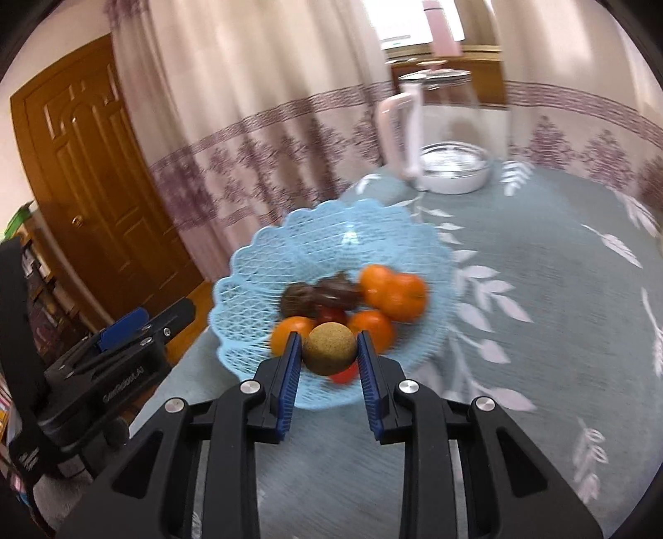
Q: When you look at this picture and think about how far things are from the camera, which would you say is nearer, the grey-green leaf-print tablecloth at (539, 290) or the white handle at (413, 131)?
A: grey-green leaf-print tablecloth
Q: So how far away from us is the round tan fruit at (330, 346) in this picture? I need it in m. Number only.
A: 0.113
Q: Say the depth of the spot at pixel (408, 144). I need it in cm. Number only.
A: 33.4
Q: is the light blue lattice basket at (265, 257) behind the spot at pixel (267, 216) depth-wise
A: no
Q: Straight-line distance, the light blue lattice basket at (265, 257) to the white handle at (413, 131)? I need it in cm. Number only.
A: 27.1
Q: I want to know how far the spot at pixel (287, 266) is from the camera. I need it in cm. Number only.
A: 28.7
